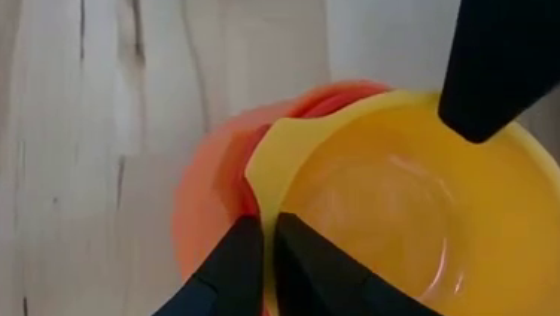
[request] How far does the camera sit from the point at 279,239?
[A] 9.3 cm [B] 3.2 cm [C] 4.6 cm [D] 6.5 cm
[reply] A
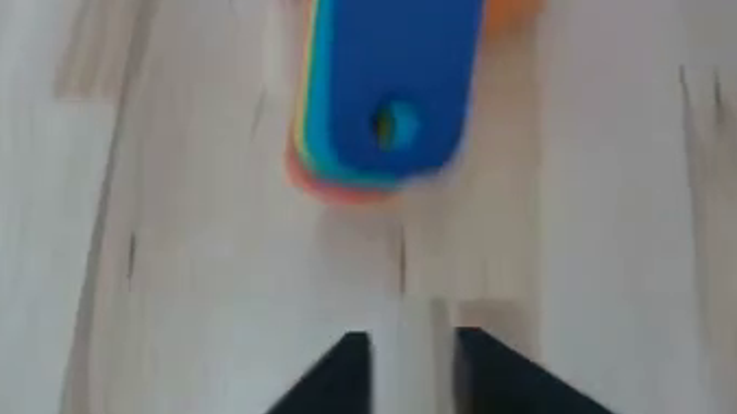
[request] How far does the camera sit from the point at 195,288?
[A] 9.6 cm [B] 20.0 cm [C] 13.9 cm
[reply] B
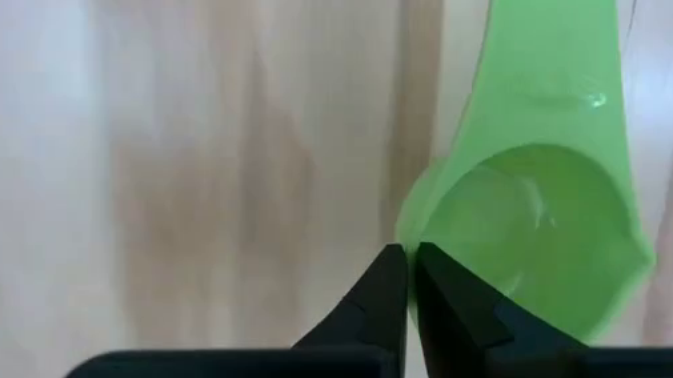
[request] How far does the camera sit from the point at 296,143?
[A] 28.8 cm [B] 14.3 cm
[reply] B
